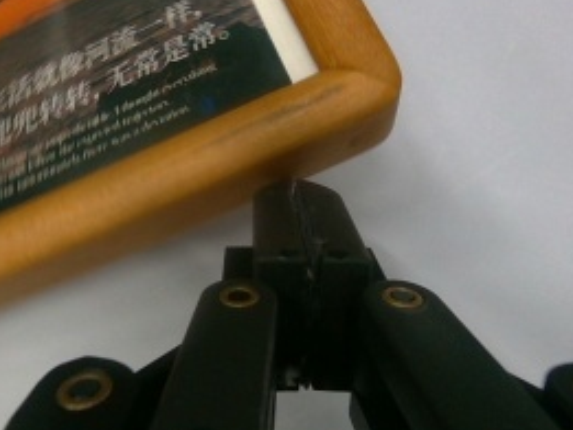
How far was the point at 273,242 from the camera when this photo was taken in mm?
84

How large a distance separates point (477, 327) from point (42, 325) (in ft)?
0.40

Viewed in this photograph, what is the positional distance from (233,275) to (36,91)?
0.10 m

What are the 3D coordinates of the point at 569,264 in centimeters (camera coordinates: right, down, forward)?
(8.4, 1.5, 15.0)

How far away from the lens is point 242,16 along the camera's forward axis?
0.12m

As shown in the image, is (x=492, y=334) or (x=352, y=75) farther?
(x=492, y=334)

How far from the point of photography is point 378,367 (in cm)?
6.8

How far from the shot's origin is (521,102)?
0.17m

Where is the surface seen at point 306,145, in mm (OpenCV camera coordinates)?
(4, -15, 103)

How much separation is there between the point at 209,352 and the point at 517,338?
0.11 metres

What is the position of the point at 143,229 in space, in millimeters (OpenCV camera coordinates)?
(-36, 4, 118)

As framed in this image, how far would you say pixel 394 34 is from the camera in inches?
6.94

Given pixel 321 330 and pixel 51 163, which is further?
pixel 51 163

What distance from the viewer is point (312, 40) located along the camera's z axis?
12.1cm

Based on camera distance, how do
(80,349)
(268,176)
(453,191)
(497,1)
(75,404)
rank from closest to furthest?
1. (75,404)
2. (268,176)
3. (80,349)
4. (453,191)
5. (497,1)

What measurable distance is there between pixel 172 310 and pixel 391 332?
8.2 centimetres

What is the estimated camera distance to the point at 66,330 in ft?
0.42

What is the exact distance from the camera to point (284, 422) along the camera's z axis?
0.12 m

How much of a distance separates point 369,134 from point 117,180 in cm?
6.2

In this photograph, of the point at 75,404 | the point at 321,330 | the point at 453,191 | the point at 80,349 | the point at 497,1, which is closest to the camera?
the point at 75,404

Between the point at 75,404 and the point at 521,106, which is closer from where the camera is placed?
the point at 75,404

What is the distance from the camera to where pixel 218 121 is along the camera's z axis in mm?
114

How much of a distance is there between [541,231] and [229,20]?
11.2 centimetres
